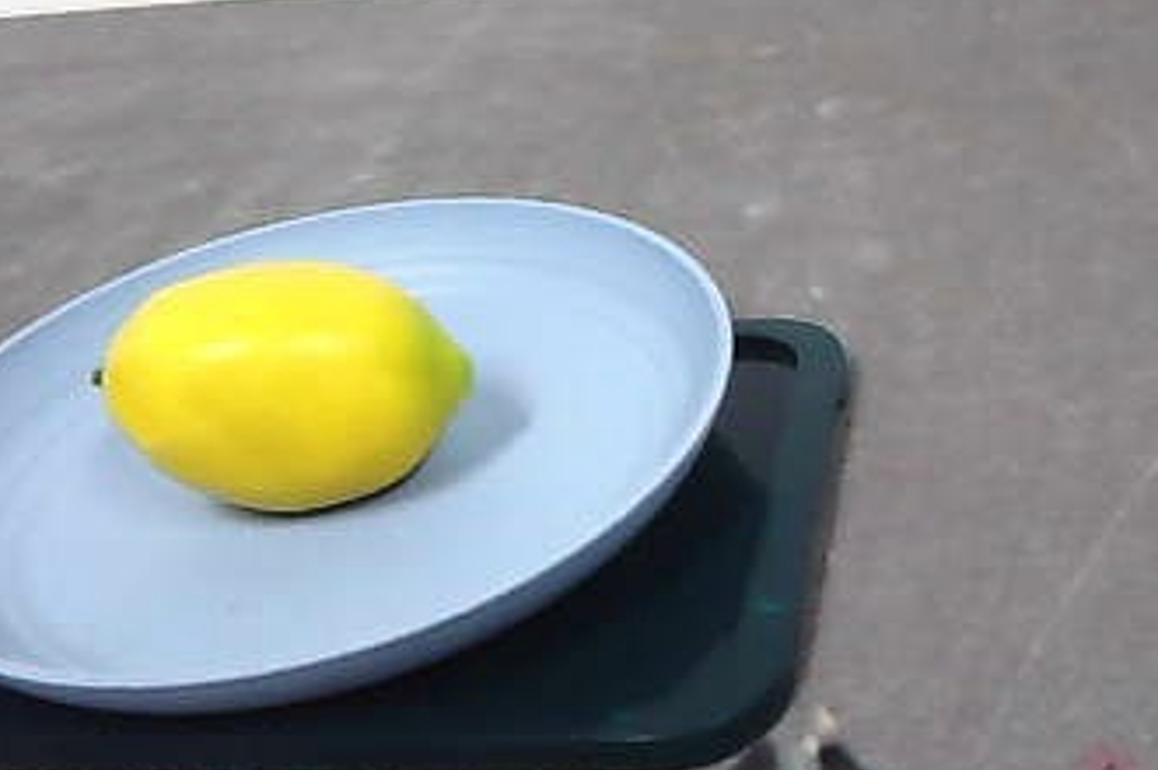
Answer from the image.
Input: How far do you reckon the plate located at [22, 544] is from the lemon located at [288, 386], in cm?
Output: 8.3cm
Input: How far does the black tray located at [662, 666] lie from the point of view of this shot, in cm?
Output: 31.4cm
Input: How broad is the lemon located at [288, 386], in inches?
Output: 2.2in
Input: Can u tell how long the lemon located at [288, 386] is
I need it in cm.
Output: 7.9cm
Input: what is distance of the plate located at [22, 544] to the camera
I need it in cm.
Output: 36.7cm
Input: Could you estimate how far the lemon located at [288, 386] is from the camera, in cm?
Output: 34.0cm
